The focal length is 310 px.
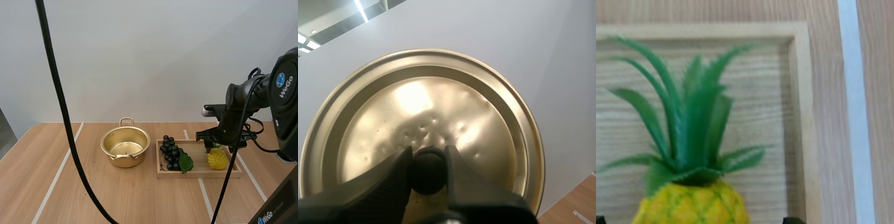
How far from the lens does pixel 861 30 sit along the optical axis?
20.5 centimetres

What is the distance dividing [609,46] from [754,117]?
3.51 inches

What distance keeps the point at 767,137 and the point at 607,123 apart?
9.1cm

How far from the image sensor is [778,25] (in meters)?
0.174

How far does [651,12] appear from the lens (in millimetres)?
193

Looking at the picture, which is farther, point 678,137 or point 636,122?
point 636,122

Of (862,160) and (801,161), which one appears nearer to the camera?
(801,161)

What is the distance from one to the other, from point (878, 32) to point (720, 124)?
0.129 meters

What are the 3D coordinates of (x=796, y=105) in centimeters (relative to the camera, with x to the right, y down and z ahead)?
(2.8, -0.3, 17.6)

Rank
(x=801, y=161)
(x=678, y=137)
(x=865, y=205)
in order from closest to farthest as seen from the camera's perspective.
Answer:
1. (x=678, y=137)
2. (x=801, y=161)
3. (x=865, y=205)

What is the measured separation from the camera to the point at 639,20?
0.628 ft

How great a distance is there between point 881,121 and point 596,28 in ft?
0.567

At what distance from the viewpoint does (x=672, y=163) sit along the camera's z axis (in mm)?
129

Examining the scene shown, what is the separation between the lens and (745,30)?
172 mm

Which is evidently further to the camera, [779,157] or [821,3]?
[821,3]

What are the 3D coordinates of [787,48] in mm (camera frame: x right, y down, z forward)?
(24, -36, 185)

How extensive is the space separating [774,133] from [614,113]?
9.2cm

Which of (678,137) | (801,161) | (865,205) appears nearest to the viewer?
(678,137)

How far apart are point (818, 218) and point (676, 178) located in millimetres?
82

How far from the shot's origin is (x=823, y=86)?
0.647 ft

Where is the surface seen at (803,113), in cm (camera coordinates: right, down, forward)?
(3.1, 0.1, 16.9)

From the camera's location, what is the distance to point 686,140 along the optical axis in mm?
125

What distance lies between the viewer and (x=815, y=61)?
199mm
